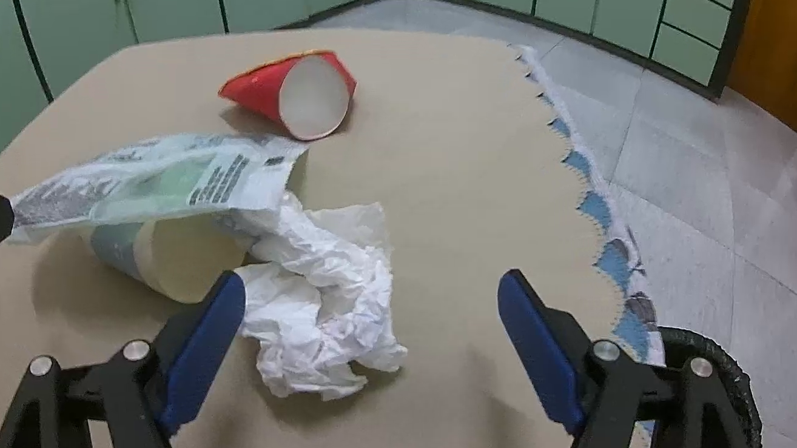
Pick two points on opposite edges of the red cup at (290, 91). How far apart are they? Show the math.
Actual size ≈ 5.1 cm
Edge pixels: (272, 124), (313, 51)
Apparent size = √((313 − 272)² + (124 − 51)²) = 84 px
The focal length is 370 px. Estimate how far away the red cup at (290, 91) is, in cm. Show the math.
Depth = focal length × actual size ÷ apparent size = 370 × 5.1 ÷ 84 = 22.5 cm
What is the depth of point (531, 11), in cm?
184.4
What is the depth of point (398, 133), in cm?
23.7
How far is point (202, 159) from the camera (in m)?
0.148
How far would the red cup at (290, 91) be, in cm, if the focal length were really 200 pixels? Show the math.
Depth = focal length × actual size ÷ apparent size = 200 × 5.1 ÷ 84 = 12.1 cm
